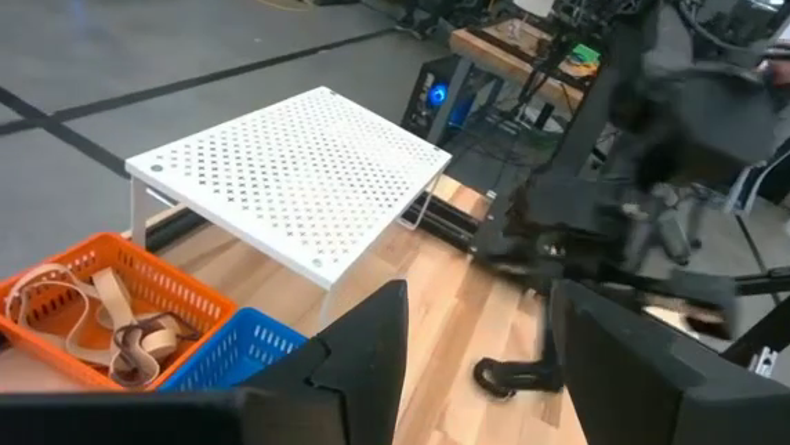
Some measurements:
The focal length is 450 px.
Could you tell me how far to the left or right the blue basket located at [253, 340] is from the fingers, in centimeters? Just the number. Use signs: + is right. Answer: -19.6
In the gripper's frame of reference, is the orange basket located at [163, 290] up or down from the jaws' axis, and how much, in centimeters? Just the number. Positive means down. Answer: 15.6
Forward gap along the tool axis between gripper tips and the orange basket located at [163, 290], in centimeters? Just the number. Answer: 28.2
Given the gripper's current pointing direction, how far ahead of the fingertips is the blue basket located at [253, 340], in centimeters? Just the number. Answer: 26.6
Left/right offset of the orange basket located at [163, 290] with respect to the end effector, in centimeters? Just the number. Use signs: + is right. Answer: -28.3
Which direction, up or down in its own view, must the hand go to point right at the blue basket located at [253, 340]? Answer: down
